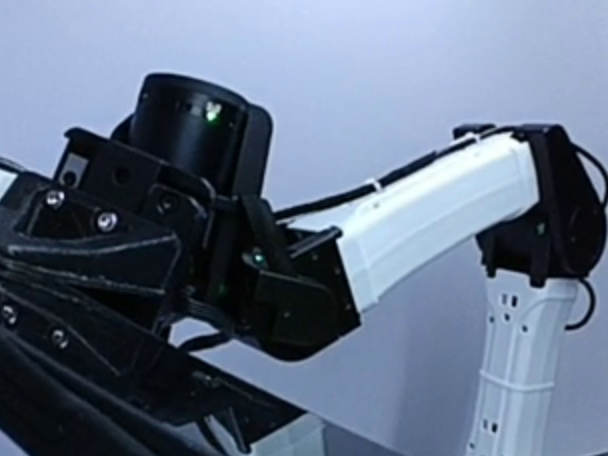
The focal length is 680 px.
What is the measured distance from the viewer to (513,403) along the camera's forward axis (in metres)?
0.498

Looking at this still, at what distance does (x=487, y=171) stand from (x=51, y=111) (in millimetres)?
452

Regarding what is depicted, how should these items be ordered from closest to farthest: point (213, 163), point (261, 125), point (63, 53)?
point (213, 163), point (261, 125), point (63, 53)

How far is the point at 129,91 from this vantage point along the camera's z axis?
26.27 inches

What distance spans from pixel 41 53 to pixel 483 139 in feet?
1.484

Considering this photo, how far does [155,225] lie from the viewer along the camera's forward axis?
230mm

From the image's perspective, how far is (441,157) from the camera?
0.459 m

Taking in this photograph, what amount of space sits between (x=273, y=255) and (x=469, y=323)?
17.80 inches

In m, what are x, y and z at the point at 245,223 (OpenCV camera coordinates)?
(-0.029, -0.003, 0.340)

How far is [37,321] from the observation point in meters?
0.181

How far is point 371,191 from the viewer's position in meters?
0.429

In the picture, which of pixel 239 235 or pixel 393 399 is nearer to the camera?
pixel 239 235

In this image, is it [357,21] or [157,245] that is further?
[357,21]

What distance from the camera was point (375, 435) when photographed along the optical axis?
0.760 m

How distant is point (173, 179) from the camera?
260 mm

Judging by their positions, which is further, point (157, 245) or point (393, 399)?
point (393, 399)

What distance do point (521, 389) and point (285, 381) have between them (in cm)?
31.4

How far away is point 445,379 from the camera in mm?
751

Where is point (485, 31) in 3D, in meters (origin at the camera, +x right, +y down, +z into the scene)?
(0.183, -0.206, 0.669)

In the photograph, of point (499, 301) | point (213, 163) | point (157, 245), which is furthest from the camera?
point (499, 301)

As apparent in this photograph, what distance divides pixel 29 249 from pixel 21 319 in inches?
0.78

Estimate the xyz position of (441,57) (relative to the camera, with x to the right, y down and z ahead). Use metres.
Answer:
(0.137, -0.176, 0.674)

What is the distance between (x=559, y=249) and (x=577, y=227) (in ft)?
0.071
